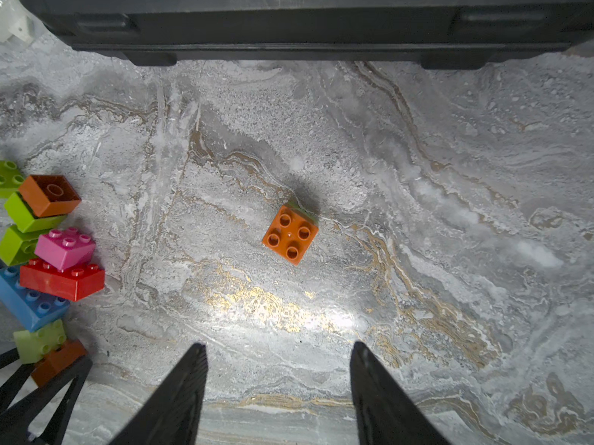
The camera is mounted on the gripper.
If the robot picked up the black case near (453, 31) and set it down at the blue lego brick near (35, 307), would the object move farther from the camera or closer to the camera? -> farther
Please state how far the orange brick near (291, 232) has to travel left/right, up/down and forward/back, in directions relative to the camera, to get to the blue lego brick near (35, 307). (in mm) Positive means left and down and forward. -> 241, 71, 55
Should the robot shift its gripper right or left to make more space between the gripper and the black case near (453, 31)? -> left
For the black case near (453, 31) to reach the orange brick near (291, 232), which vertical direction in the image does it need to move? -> down
